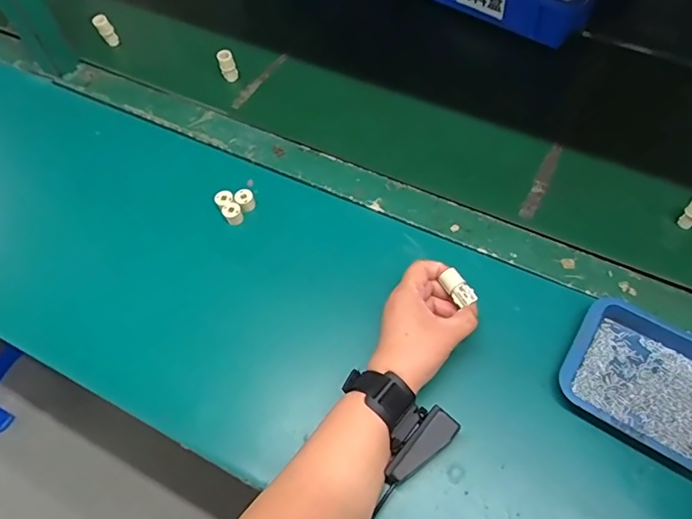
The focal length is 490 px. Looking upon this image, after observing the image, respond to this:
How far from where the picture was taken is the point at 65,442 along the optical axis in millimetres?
1159

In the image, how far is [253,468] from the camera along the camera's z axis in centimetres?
44.3

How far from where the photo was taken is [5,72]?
28.57 inches

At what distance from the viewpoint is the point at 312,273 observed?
1.762 ft

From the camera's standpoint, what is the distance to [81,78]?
0.713 m

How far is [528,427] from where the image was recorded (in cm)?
42.9

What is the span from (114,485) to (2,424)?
30.8 cm

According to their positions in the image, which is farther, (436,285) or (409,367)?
(436,285)

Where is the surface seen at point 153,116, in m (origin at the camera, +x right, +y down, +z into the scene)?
(-0.250, -0.188, 0.668)

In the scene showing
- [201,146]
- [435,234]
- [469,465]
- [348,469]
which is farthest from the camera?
[201,146]

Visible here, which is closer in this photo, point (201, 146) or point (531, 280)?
point (531, 280)

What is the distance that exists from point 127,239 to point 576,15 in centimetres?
65.9

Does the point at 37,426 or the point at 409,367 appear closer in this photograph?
the point at 409,367

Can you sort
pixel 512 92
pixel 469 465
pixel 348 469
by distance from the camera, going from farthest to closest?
pixel 512 92 → pixel 469 465 → pixel 348 469

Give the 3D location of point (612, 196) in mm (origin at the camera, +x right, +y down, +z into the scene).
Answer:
(318, -75, 556)

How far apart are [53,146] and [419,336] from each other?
533 millimetres

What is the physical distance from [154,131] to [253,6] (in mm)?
435

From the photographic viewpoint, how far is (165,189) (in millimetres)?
613

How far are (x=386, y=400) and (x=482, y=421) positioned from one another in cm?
10.6

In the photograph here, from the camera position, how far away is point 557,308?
0.485 metres

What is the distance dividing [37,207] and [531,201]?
1.909 feet

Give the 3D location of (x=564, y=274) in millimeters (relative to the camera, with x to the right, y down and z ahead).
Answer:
(232, 16, 500)

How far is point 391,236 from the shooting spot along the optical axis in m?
0.548
